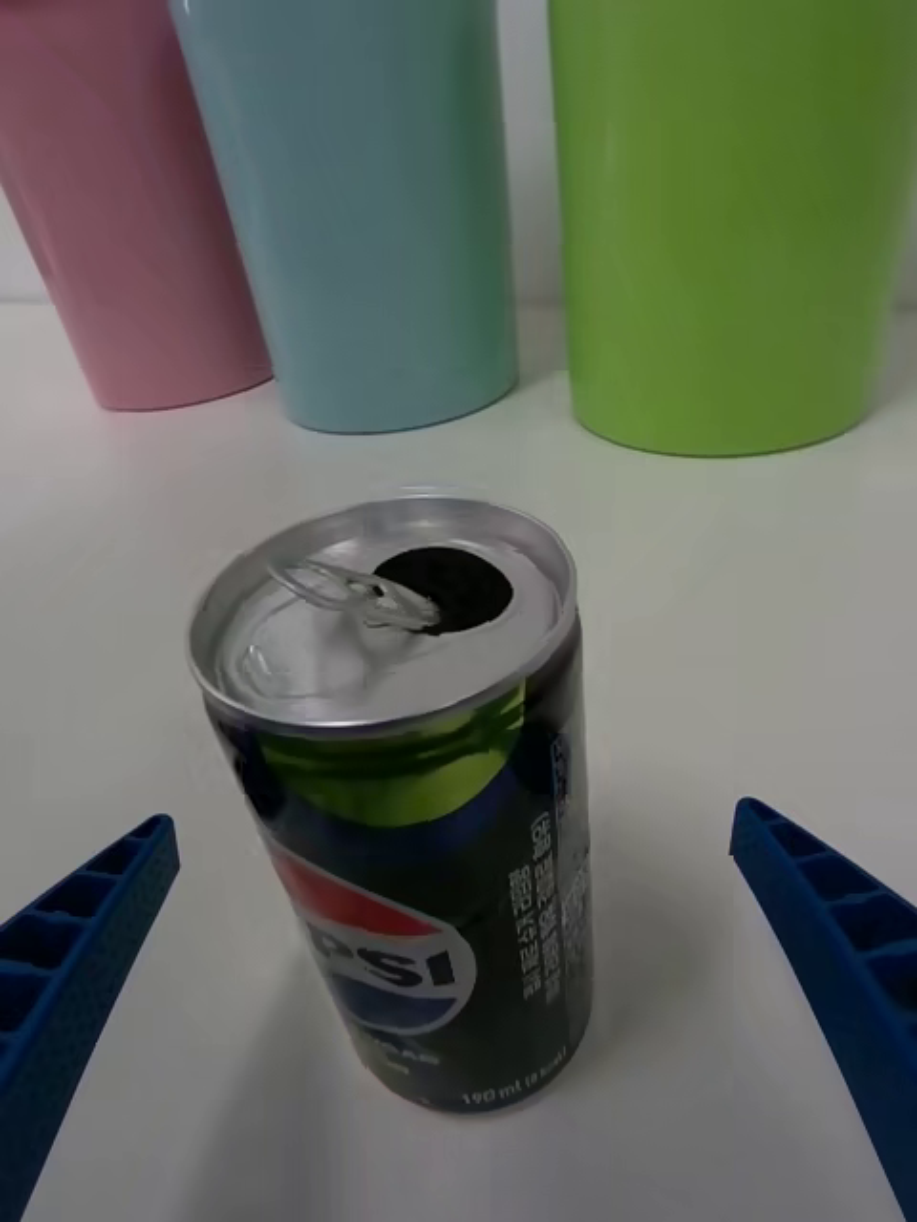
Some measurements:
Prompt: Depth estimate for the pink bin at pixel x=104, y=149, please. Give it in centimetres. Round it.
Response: 42cm.

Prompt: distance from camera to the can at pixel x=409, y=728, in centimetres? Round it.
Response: 8cm, roughly.

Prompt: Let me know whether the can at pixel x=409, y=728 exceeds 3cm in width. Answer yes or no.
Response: Yes

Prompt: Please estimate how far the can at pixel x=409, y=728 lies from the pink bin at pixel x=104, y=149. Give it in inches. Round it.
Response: Approximately 19in.

